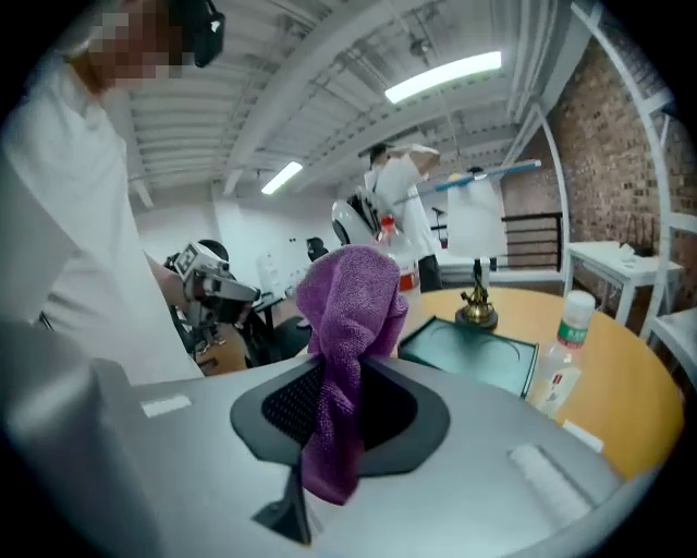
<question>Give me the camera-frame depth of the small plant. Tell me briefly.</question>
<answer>This photo doesn't show any small plant.</answer>
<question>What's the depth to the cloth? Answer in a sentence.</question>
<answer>Relative to the camera, the cloth sits at a depth of 94 mm.</answer>
